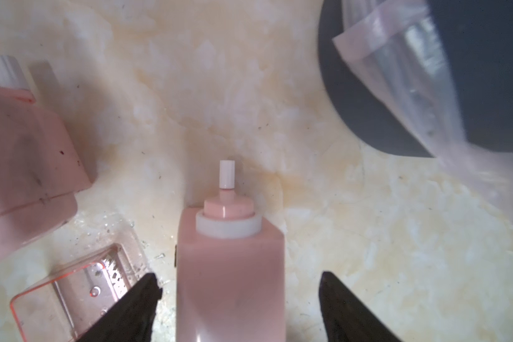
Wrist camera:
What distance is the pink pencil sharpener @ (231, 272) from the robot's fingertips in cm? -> 0.6 cm.
